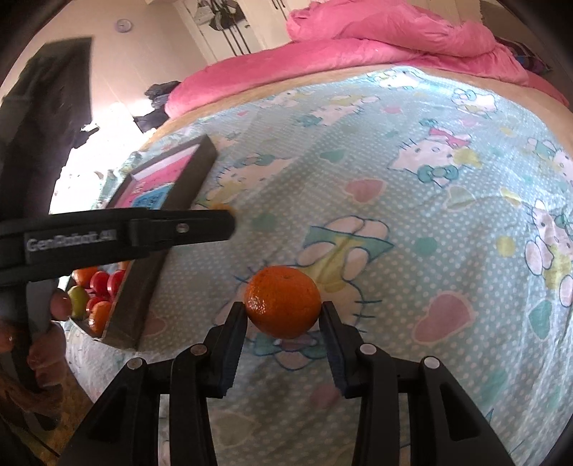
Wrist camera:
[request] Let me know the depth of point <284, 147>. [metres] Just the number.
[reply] 0.247
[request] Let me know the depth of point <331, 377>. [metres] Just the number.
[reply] 0.104
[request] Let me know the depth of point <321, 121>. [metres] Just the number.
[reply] 0.260
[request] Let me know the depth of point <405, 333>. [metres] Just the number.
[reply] 0.102
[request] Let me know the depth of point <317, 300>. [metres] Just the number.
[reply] 0.111
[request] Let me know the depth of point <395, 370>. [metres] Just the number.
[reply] 0.062
